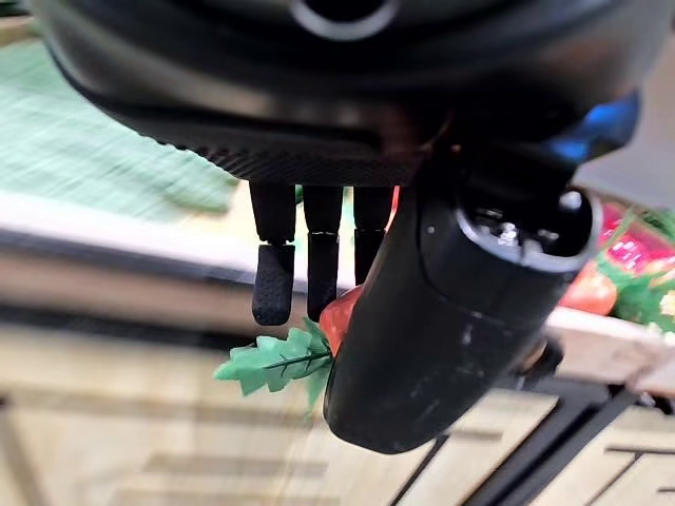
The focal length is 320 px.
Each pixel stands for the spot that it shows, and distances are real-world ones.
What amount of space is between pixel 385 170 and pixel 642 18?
4.2cm

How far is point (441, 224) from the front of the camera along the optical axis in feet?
0.161

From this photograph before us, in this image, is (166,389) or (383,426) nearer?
(383,426)

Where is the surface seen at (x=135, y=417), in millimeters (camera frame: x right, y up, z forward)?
(-185, -128, 271)

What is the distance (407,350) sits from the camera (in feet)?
0.199

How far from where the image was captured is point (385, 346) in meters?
0.064

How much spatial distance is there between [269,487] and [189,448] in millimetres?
110

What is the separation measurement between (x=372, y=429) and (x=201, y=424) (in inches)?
10.65

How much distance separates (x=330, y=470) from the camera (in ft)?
1.173

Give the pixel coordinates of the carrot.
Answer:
[340,313]

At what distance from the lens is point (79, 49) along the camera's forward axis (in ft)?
0.136

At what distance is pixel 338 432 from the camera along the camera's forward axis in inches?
3.45

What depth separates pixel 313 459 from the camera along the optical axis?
341 millimetres

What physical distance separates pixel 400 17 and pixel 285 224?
10.4 centimetres

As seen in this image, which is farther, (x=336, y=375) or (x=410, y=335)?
(x=336, y=375)

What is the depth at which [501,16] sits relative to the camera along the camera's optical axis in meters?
0.035

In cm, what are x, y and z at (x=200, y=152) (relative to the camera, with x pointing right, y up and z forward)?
(-3.0, 2.2, 6.3)

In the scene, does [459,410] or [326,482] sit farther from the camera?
[326,482]
